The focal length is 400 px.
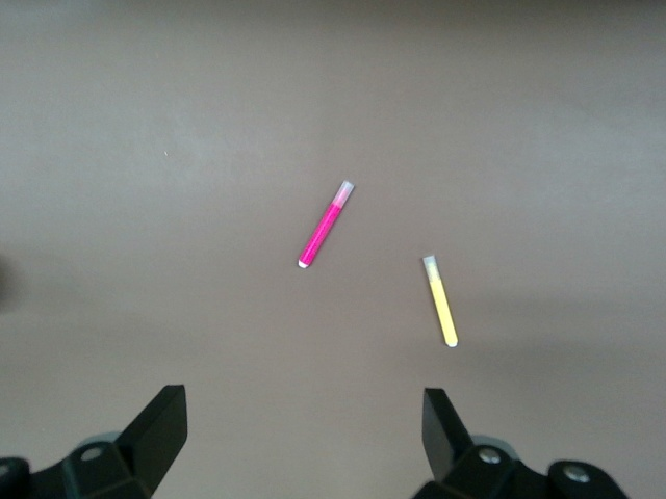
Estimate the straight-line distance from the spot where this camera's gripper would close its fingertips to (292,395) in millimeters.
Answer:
453

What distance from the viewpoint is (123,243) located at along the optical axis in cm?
57.8

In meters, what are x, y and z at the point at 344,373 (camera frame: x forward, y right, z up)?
(0.581, 0.013, -0.177)

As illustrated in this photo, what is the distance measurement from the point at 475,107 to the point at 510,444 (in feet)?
1.57

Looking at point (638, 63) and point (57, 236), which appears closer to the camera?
point (638, 63)

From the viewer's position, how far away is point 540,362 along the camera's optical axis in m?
0.56

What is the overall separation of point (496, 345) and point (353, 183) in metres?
0.30

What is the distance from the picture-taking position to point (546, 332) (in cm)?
56.0

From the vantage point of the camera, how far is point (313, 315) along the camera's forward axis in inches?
22.61

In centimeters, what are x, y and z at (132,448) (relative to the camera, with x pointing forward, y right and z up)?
(11.2, -5.7, -5.6)

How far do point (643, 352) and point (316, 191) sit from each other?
19.98 inches

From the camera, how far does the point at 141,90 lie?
555 mm

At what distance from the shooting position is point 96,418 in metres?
0.61

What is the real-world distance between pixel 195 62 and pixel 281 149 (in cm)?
16.7

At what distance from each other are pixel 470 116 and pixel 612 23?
21.1cm

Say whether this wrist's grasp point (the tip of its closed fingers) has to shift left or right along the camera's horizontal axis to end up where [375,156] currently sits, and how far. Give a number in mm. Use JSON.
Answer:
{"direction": "right", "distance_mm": 64}

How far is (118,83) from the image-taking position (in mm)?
555

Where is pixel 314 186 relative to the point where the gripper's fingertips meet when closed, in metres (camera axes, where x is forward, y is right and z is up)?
(0.392, -0.018, 0.149)

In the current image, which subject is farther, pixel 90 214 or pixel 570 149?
pixel 90 214

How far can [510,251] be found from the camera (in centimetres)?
55.1

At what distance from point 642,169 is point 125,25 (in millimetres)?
726

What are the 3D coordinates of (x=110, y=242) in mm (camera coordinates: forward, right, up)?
(579, -325, 12)

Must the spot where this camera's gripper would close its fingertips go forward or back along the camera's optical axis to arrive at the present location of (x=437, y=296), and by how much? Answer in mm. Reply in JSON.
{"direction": "forward", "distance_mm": 387}

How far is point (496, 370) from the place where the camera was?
0.57m

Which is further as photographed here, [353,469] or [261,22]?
[353,469]
